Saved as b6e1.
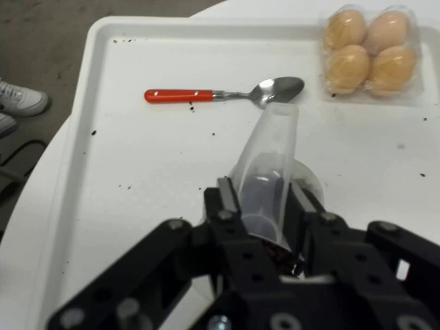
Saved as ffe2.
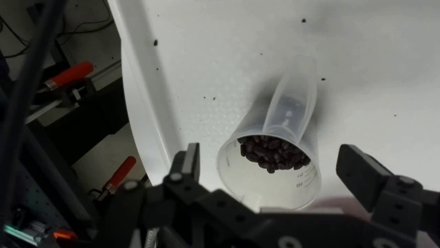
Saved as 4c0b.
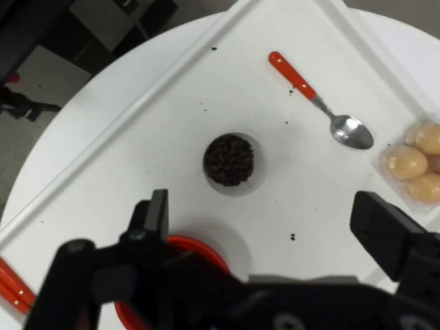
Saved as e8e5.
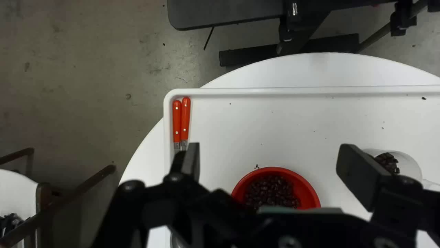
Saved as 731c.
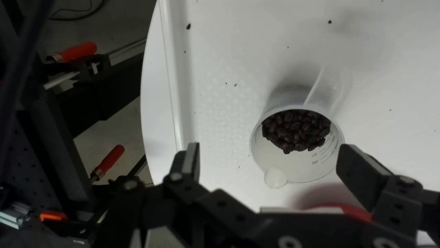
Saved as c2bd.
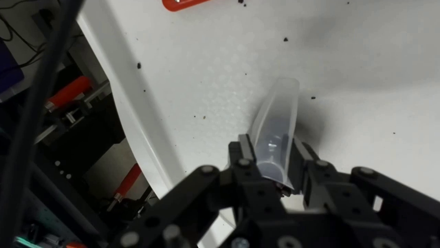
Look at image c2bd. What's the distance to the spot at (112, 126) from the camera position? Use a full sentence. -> From the lens, the spot at (112, 126) is about 513 mm away.
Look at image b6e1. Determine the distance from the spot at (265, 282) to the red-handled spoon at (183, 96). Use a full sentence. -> The spot at (265, 282) and the red-handled spoon at (183, 96) are 349 mm apart.
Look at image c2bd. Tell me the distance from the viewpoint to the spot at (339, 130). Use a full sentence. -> From where the picture was taken, the spot at (339, 130) is about 228 mm away.
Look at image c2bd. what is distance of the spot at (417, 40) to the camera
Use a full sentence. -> From where the picture was taken, the spot at (417, 40) is about 167 mm away.
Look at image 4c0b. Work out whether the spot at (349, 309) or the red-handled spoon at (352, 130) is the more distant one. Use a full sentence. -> Of the spot at (349, 309) and the red-handled spoon at (352, 130), the one farther from the camera is the red-handled spoon at (352, 130).
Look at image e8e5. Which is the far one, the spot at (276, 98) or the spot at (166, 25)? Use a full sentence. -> Between the spot at (276, 98) and the spot at (166, 25), the object deeper in the scene is the spot at (166, 25).
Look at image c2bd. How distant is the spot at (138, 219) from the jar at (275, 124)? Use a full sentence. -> Measured point to point, the jar at (275, 124) and the spot at (138, 219) are 109 mm apart.
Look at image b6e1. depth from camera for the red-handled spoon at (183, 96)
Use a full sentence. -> Looking through the camera, the red-handled spoon at (183, 96) is about 412 mm away.
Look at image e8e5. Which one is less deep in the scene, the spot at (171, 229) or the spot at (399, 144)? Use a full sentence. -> For the spot at (171, 229) versus the spot at (399, 144), closer to the camera is the spot at (171, 229).
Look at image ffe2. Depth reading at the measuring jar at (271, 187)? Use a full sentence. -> The measuring jar at (271, 187) lies at roughly 236 mm from the camera.
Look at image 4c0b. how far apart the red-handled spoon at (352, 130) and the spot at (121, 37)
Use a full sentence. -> The Euclidean distance from the red-handled spoon at (352, 130) to the spot at (121, 37) measures 1002 mm.
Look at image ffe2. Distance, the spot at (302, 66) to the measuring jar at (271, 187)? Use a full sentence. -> In the real scene, the spot at (302, 66) and the measuring jar at (271, 187) are separated by 116 mm, point to point.
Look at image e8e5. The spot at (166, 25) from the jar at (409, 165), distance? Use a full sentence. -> Measured point to point, the spot at (166, 25) and the jar at (409, 165) are 1368 mm apart.
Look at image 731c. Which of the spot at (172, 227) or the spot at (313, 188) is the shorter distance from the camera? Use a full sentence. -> Of the spot at (172, 227) and the spot at (313, 188), the shallower in depth is the spot at (172, 227).
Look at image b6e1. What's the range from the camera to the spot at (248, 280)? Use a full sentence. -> From the lens, the spot at (248, 280) is about 89 mm away.
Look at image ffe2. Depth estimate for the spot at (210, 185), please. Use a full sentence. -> The camera sees the spot at (210, 185) at a depth of 368 mm.
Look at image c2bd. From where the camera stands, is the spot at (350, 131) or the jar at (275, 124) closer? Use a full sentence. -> Out of the spot at (350, 131) and the jar at (275, 124), closest to the camera is the jar at (275, 124).
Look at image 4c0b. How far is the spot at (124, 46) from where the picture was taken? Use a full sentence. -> The spot at (124, 46) is at a depth of 1208 mm.
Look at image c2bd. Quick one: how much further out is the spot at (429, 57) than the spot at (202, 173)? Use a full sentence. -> The depth gap between the spot at (202, 173) and the farther spot at (429, 57) is 54 mm.
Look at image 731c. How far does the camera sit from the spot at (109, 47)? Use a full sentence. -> The z-distance from the camera to the spot at (109, 47) is 1156 mm.
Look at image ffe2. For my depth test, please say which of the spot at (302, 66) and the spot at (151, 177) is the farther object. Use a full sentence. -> Of the spot at (302, 66) and the spot at (151, 177), the one sitting further away is the spot at (151, 177).
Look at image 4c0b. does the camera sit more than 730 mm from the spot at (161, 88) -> No
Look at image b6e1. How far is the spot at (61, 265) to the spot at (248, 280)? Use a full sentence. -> Between the spot at (61, 265) and the spot at (248, 280), the distance is 329 mm.
